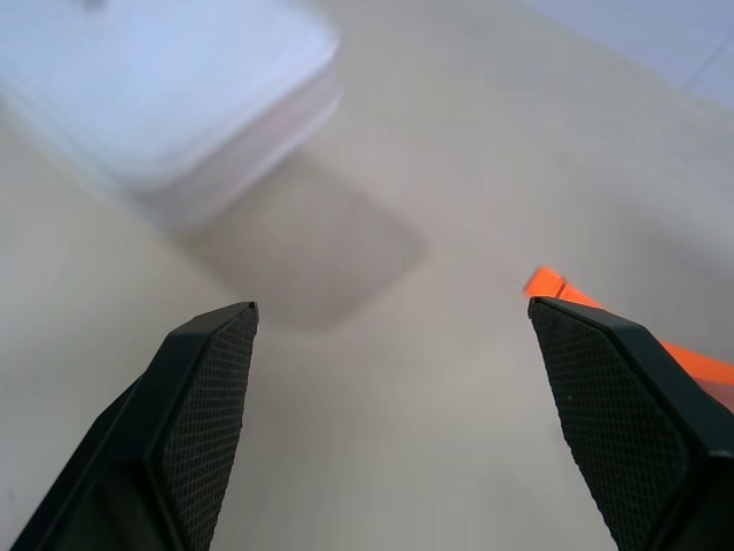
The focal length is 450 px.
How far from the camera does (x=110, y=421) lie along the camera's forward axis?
59 millimetres

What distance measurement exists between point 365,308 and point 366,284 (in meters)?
0.017

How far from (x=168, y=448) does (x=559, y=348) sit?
0.236ft

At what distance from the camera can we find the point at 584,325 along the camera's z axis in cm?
7.8

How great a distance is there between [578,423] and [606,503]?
0.014 m

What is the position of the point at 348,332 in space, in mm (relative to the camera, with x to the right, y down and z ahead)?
(-5, 23, 185)

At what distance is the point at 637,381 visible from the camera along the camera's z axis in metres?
0.064

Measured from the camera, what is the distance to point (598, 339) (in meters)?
0.074

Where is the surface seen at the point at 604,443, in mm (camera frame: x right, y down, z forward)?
(39, 27, 72)

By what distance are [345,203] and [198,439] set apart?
0.189 metres

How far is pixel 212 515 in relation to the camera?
0.071 m

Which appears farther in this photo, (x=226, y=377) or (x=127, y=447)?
(x=226, y=377)

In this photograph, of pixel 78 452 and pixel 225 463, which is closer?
pixel 78 452

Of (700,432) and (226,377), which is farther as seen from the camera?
(226,377)

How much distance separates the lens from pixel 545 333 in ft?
0.313

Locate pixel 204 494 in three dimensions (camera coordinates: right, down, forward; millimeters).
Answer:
(-24, 33, 68)

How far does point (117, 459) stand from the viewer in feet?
0.179

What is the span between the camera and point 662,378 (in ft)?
0.206

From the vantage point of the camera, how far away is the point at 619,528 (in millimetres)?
68
